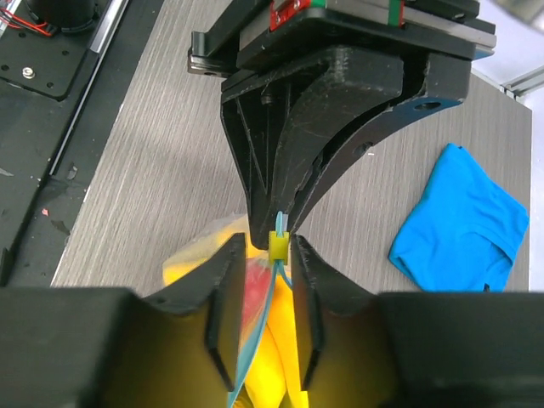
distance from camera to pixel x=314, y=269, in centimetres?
About 10.0cm
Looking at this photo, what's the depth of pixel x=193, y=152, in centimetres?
About 39.0cm
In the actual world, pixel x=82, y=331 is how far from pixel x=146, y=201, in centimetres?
About 35.1cm
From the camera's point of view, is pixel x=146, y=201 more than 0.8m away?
No
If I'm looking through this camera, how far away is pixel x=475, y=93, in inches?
About 23.9in
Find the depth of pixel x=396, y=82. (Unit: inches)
About 3.6in
